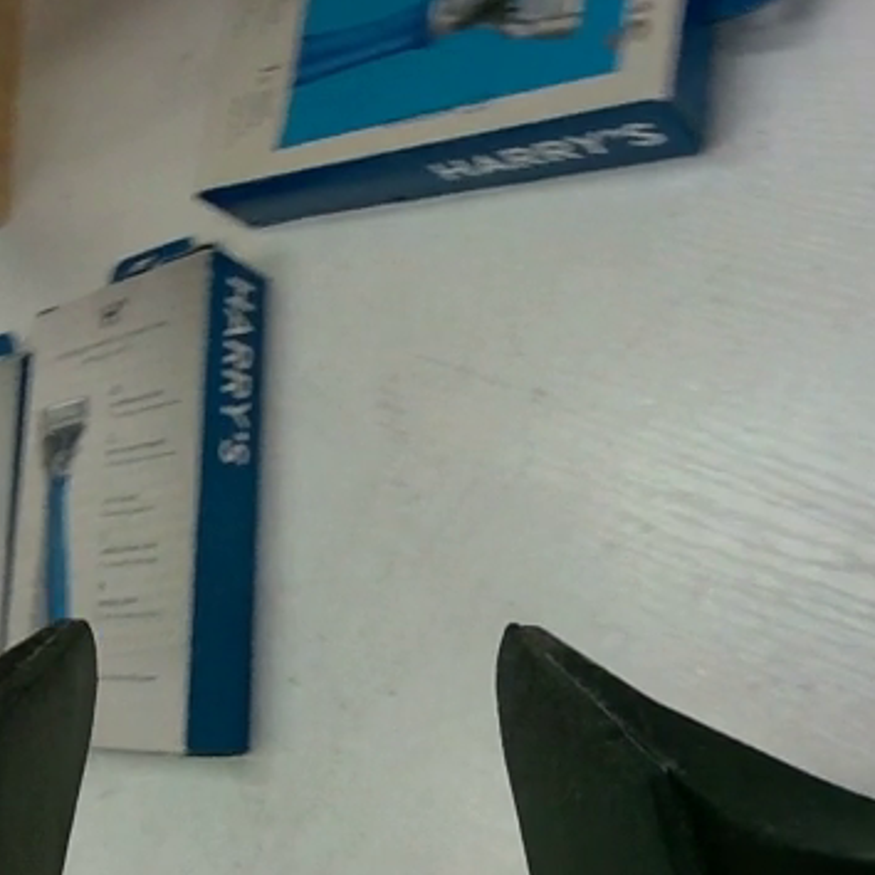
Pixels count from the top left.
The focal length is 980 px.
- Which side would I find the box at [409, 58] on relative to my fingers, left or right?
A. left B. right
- B.
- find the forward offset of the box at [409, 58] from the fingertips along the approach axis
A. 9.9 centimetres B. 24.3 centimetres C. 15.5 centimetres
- B.
